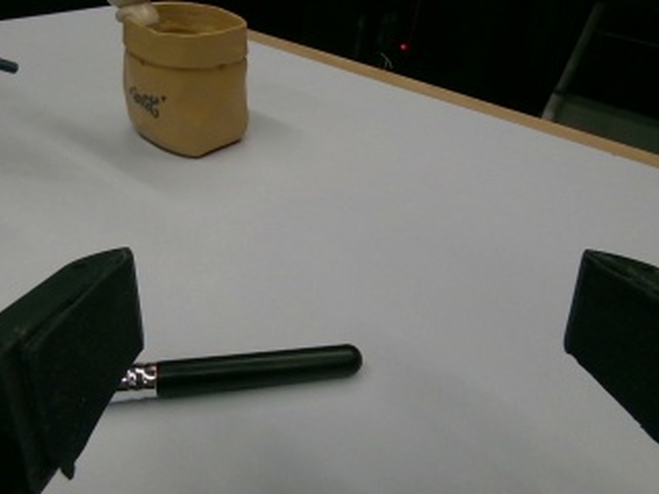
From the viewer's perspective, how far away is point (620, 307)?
81 millimetres

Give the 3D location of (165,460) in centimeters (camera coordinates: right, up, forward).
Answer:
(-5.2, -6.8, 14.0)

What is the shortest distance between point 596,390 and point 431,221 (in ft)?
0.388

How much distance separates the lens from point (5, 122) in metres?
0.299

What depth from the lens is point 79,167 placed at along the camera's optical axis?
26.4 cm

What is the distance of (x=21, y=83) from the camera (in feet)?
1.149

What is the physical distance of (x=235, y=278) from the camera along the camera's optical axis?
0.207m

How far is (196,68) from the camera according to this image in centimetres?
25.5

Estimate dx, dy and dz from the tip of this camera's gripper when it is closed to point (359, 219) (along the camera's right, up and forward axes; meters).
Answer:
(0.012, 0.022, 0.143)

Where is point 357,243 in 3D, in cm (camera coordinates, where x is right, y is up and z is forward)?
(1.4, 0.2, 23.7)

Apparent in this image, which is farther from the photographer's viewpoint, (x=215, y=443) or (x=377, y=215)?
(x=377, y=215)

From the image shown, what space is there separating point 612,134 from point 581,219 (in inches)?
56.91

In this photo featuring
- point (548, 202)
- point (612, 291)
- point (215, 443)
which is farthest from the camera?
point (548, 202)

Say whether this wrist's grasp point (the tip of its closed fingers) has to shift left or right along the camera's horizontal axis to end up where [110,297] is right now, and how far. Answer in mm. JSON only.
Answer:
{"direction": "left", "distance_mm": 42}

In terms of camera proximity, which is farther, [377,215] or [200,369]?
[377,215]

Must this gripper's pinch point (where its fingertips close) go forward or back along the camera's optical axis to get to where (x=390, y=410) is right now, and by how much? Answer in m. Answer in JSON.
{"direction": "forward", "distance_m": 0.050}

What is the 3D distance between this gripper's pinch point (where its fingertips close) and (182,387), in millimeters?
78

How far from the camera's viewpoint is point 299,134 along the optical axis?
13.08 inches

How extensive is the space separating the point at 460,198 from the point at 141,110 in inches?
8.28

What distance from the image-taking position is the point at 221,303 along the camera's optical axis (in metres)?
0.193

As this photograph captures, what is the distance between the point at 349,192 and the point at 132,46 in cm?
15.4

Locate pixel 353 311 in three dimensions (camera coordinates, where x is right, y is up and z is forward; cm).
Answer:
(1.0, -2.9, 19.9)

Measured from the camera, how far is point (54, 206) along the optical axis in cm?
23.3

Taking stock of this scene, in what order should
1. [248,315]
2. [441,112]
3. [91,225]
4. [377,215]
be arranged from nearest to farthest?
[248,315]
[91,225]
[377,215]
[441,112]

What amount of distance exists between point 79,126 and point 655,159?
0.475 meters

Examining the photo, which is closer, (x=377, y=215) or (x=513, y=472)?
(x=513, y=472)
